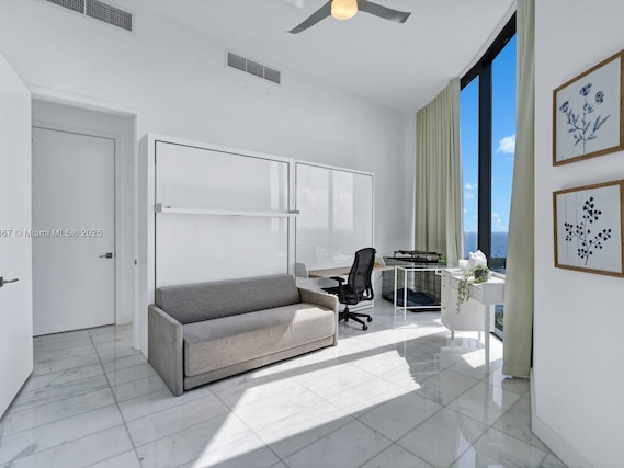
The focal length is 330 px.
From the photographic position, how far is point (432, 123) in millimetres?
5355

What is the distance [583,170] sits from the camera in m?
1.68

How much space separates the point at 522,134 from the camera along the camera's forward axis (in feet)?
9.11

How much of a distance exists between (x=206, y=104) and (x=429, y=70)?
3022 millimetres

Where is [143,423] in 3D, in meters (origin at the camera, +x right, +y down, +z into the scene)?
(-1.10, 1.24, 2.15)

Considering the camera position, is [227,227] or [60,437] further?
[227,227]

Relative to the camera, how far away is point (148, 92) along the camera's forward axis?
3.38m

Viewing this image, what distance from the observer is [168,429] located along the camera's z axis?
82.4 inches

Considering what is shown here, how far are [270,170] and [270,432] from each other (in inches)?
108

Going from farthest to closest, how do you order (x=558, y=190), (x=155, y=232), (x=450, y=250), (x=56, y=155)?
(x=450, y=250) → (x=56, y=155) → (x=155, y=232) → (x=558, y=190)

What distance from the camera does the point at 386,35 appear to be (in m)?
3.72

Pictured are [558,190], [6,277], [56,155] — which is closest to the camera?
[558,190]

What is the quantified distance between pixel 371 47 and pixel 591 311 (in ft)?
11.9

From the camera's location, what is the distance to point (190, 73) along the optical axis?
364 centimetres

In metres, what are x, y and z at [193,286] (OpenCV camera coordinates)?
(-1.15, 0.51, 3.20)

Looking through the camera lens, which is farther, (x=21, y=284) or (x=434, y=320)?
(x=434, y=320)

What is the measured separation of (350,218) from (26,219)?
3613mm

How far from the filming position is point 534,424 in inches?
80.8

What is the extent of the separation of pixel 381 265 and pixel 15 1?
16.1 ft

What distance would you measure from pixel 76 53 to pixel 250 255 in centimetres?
250

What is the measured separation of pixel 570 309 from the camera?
1759 mm

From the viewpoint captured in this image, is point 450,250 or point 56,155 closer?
point 56,155

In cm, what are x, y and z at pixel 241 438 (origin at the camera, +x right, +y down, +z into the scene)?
(-43, 125, 200)
